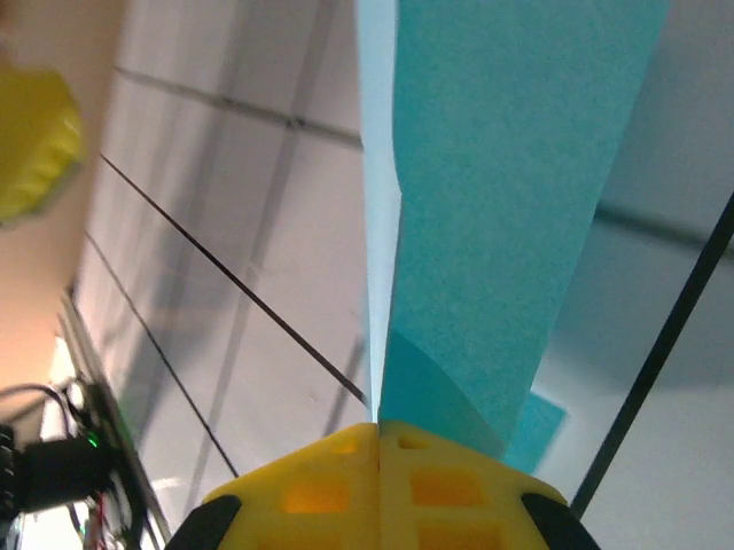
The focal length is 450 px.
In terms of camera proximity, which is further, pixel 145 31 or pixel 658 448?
pixel 145 31

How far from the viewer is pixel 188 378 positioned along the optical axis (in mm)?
321

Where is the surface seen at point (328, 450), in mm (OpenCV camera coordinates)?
(-7, 29, 77)

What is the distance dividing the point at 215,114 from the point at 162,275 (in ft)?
0.456

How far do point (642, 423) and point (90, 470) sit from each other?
1.464 feet

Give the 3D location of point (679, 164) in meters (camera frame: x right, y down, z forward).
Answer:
(0.080, -0.030, 0.115)

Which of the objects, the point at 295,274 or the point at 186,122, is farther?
the point at 186,122

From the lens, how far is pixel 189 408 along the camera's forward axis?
31.8 cm

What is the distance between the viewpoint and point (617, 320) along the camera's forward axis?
123mm

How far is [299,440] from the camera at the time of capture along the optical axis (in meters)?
0.223

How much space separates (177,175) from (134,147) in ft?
0.429

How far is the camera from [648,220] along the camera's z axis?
11.9 cm

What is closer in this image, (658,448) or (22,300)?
(658,448)

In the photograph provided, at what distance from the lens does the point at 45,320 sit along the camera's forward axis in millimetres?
650

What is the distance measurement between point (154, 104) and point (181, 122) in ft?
0.259

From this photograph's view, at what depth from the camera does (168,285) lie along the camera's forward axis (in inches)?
14.24

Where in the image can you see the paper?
[505, 230]

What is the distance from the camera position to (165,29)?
16.17 inches
